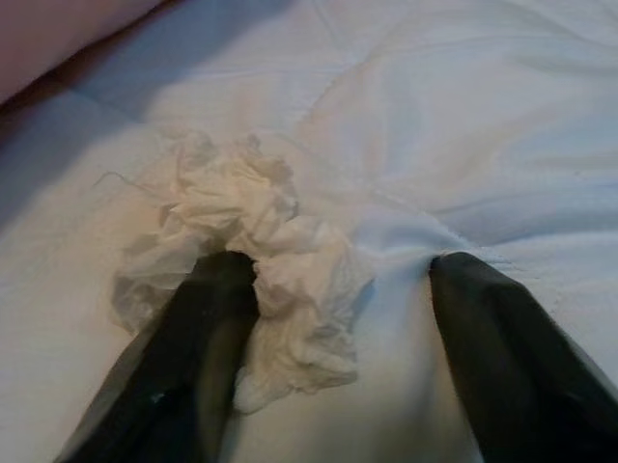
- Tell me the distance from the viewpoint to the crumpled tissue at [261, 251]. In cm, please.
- About 8.9 cm
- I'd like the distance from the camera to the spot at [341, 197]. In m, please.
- About 0.108 m
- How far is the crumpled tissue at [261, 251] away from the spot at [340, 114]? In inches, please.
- About 2.1 in
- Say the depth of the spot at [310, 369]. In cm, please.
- About 8.3 cm
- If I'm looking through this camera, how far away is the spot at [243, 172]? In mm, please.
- About 103 mm
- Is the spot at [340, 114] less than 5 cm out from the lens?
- No
